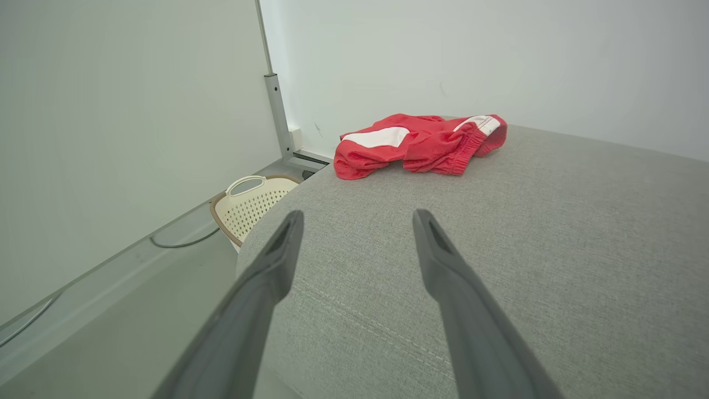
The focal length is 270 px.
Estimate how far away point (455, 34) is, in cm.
63.5
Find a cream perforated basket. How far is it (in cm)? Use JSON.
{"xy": [240, 208], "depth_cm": 79.2}
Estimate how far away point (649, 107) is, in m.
0.50
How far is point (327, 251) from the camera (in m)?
0.28
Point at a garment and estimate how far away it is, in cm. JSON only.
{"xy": [436, 143], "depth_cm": 33.0}
